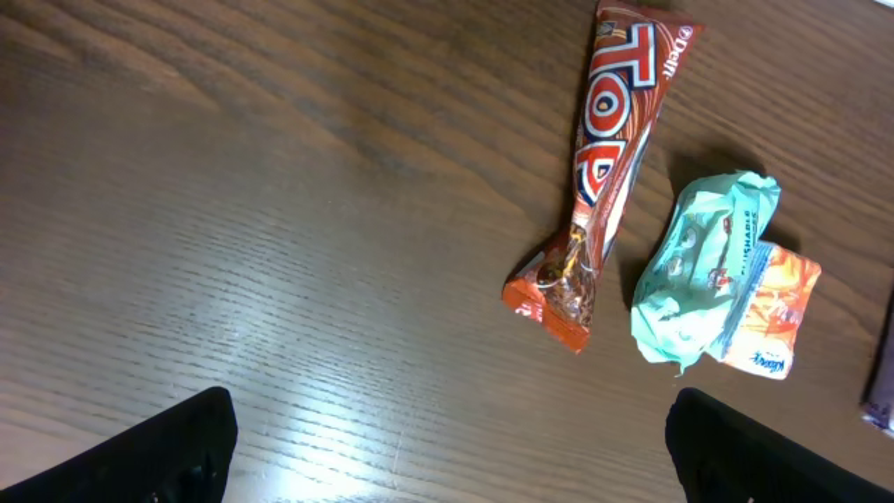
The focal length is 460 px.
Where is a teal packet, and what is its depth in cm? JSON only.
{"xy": [693, 278], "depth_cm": 24.6}
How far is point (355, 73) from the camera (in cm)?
22.2
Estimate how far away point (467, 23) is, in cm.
22.6
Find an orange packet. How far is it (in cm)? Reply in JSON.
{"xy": [644, 37], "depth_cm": 21.5}
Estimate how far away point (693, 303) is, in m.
0.24
